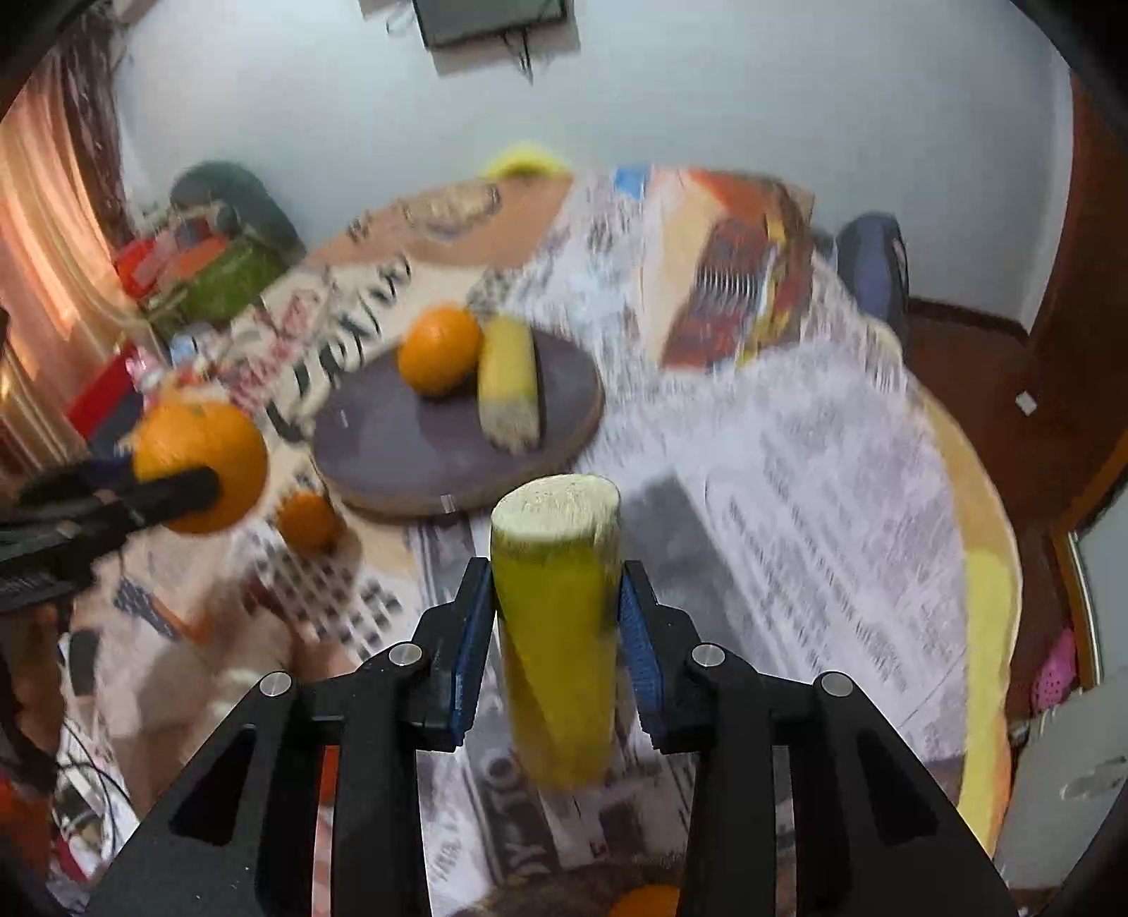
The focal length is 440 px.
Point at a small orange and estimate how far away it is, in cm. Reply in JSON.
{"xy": [440, 348], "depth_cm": 26.4}
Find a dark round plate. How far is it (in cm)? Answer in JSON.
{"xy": [401, 453], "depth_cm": 26.5}
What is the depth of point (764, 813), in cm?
4.0
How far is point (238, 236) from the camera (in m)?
1.11
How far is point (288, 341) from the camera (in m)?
0.41
